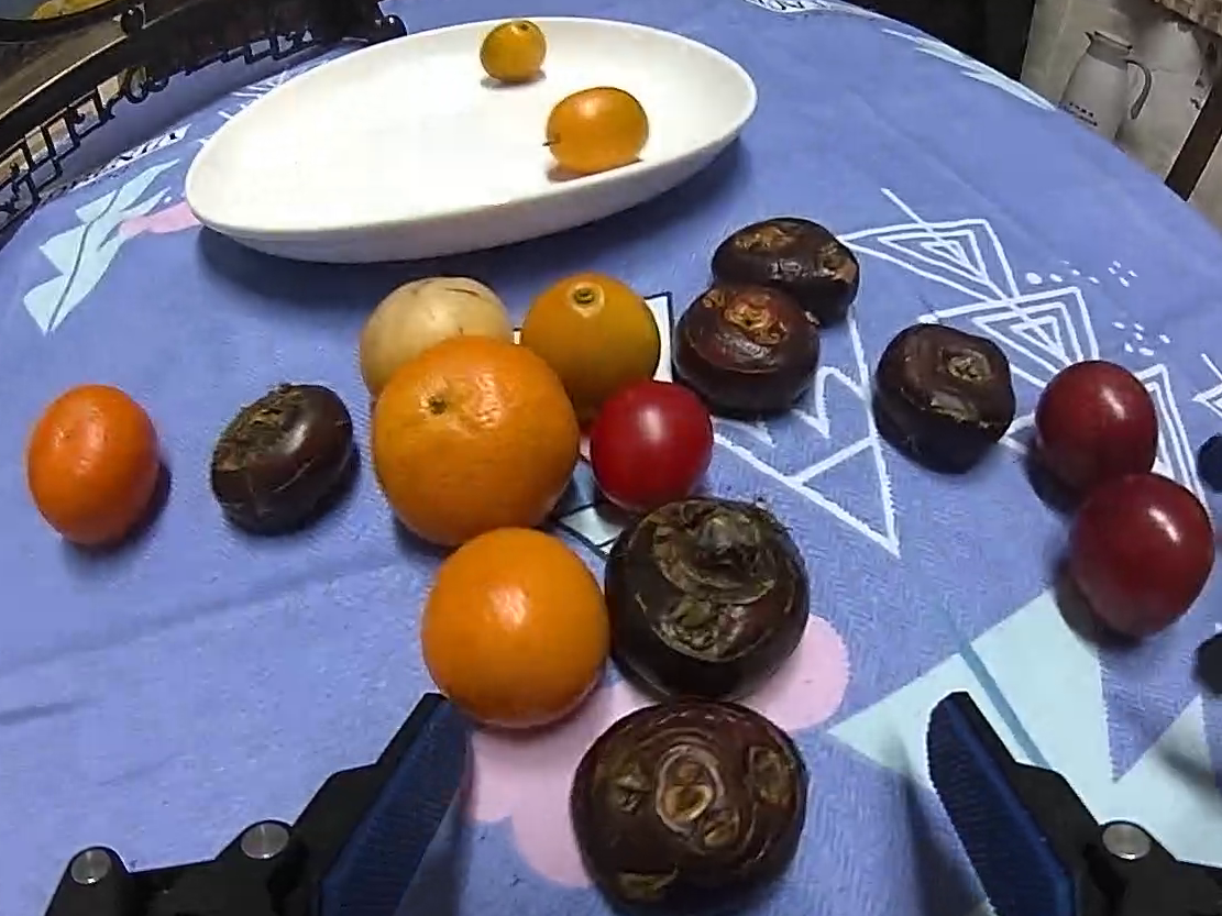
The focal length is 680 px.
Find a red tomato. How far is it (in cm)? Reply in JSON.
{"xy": [652, 431], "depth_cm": 14.5}
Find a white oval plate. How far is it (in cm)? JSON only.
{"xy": [389, 153], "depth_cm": 25.3}
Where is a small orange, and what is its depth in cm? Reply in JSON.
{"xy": [114, 490], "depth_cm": 12.9}
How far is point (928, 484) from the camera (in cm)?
17.2
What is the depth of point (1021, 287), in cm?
23.2
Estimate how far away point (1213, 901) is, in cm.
5.5
